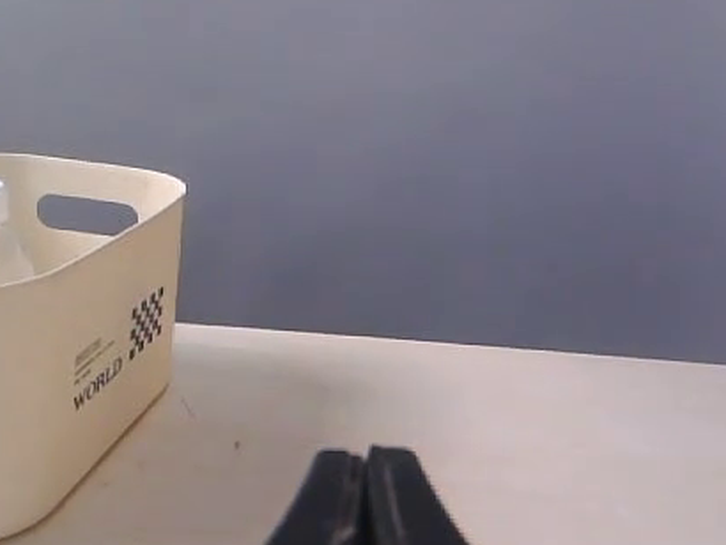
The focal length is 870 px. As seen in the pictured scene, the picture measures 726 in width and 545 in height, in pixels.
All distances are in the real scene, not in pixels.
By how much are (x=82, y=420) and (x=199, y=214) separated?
21.84 inches

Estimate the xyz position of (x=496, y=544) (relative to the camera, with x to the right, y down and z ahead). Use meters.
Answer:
(0.072, 0.146, 0.469)

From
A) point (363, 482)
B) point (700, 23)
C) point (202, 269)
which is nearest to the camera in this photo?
point (363, 482)

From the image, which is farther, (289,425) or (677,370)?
(677,370)

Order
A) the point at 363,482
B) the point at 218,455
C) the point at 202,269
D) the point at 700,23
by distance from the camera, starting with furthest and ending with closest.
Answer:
the point at 202,269
the point at 700,23
the point at 218,455
the point at 363,482

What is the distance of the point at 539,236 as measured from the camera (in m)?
0.990

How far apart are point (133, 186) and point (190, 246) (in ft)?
1.411

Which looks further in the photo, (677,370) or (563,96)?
(563,96)

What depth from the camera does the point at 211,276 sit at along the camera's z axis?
41.03 inches

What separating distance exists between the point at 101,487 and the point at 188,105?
0.563m

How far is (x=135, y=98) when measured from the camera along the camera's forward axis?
3.183 feet

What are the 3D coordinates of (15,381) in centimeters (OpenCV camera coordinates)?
(-16.8, 5.3, 42.4)

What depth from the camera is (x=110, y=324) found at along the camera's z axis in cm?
49.4

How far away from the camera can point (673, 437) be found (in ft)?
1.908

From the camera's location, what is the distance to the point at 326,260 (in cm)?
102.2

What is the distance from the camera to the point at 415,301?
103.1cm

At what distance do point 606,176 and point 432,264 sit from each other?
21.7cm

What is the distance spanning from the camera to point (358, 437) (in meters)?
0.561

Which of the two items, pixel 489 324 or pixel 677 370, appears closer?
pixel 677 370

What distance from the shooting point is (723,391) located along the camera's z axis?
648mm

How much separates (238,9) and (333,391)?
489 millimetres

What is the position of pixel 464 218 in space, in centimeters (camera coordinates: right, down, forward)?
(11.6, -6.1, 98.9)

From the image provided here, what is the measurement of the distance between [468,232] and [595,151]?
16.5 cm
